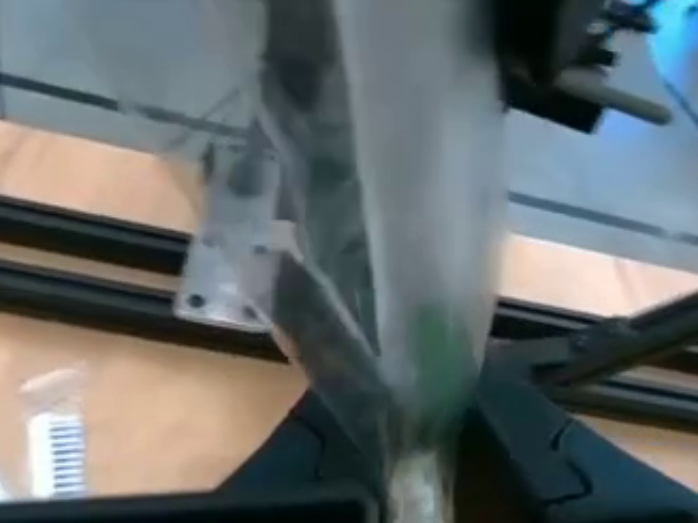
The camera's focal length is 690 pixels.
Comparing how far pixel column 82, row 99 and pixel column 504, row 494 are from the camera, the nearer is pixel column 504, row 494.
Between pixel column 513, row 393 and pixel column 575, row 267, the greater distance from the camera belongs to pixel column 575, row 267.
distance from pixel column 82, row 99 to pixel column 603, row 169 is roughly 1888 millimetres
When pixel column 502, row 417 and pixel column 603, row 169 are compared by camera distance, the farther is pixel column 603, row 169.
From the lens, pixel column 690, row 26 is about 4753 millimetres away.
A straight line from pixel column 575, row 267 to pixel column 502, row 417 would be 496 millimetres long.
